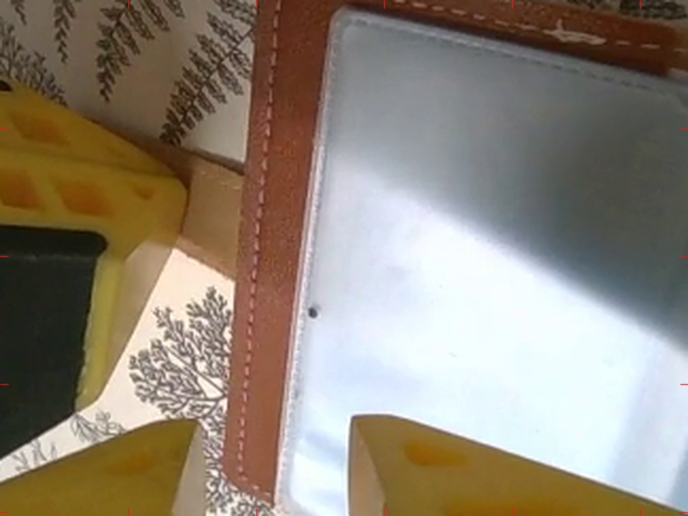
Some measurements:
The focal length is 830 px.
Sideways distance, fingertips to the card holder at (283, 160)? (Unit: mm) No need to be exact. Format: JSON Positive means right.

{"right_mm": 2}

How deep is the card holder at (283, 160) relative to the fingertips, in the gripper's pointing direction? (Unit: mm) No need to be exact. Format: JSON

{"value_mm": 51}

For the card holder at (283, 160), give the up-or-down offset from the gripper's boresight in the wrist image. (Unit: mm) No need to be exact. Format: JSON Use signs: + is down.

{"down_mm": -11}

